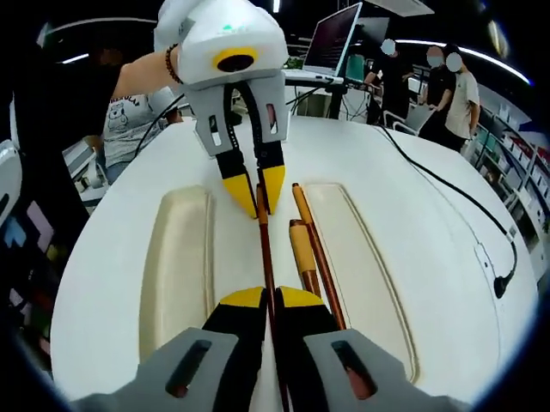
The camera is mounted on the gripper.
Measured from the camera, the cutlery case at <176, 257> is 14 centimeters away.
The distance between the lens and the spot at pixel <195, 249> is 15 centimeters.
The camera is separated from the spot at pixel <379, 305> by 11 centimeters.
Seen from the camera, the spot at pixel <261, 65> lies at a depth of 10 centimeters.
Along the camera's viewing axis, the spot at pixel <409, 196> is 21 centimeters out.
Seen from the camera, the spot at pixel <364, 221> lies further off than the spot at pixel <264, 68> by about 7 centimeters.
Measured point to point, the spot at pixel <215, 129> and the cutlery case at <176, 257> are 12 centimeters apart.
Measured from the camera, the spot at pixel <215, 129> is 14 centimeters away.
